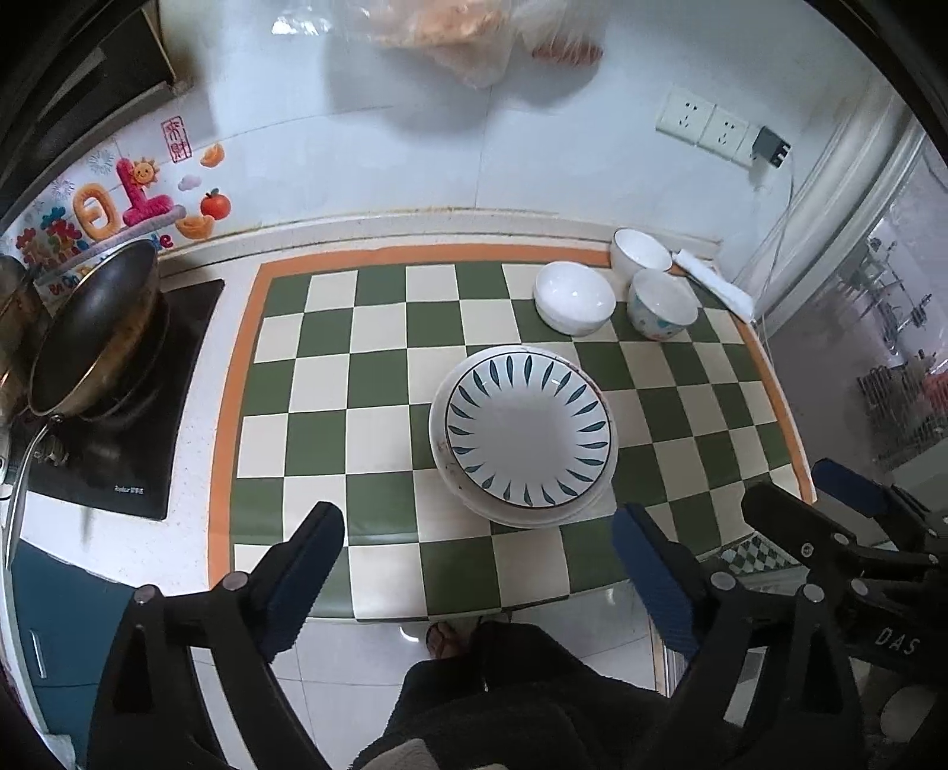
how wide would u say the blue-leaf plate is
Measure in cm.
20.8
Which is the closer of the two, the blue-leaf plate or the folded white cloth?
blue-leaf plate
